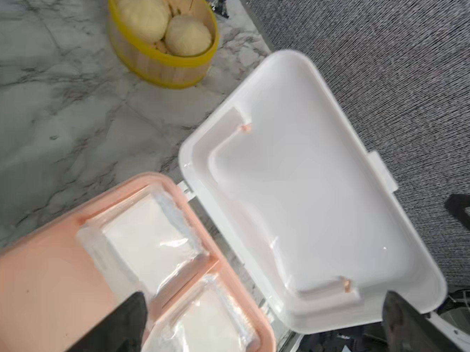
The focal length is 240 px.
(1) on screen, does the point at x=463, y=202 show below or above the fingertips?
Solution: The point at x=463, y=202 appears above the fingertips in the shot.
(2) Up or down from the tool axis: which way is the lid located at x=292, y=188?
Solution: Go down.
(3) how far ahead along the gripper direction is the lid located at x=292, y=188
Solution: About 12.1 centimeters, forward only.
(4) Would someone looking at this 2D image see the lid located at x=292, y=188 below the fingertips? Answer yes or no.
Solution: No.
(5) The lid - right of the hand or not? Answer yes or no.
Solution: yes
